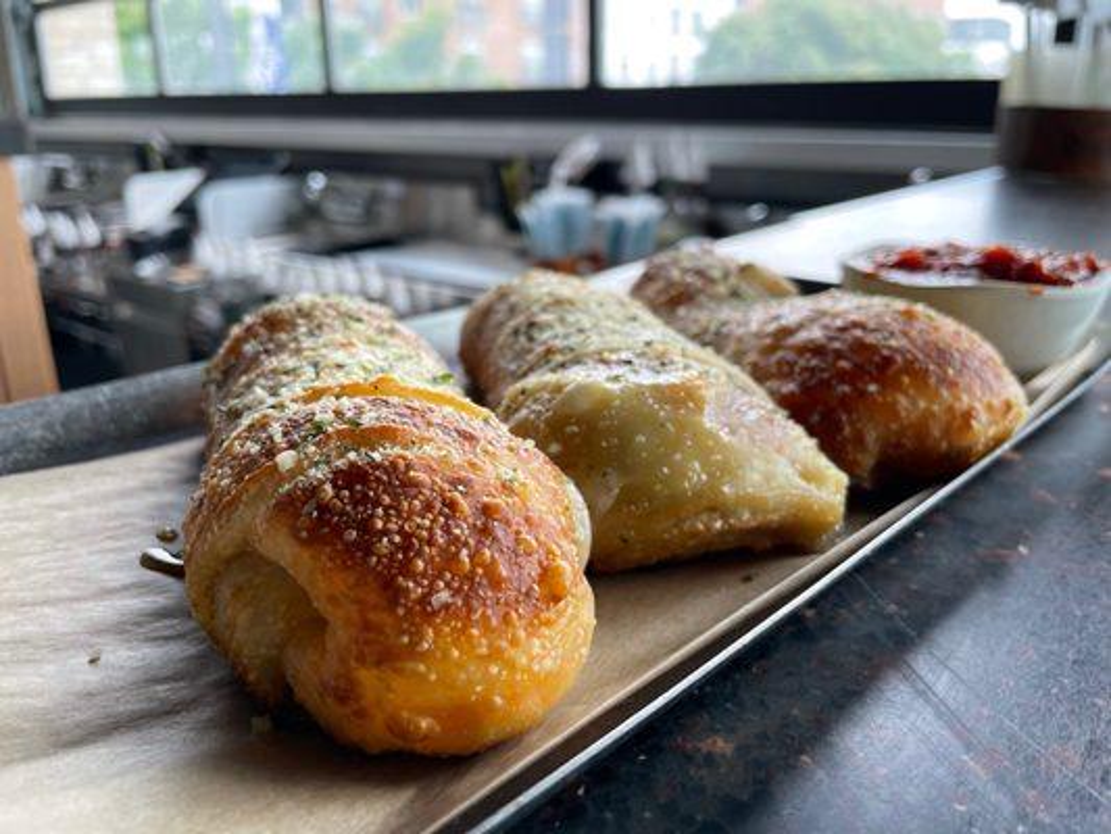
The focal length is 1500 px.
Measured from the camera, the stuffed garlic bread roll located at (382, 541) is 29.3 cm away.
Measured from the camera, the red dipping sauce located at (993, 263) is 44.1 cm away.
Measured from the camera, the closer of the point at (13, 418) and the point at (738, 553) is the point at (738, 553).
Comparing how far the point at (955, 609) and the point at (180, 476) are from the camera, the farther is the point at (180, 476).
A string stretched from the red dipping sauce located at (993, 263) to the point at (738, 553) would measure 14.6 cm.
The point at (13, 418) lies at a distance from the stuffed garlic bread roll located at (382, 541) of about 17.7 cm.
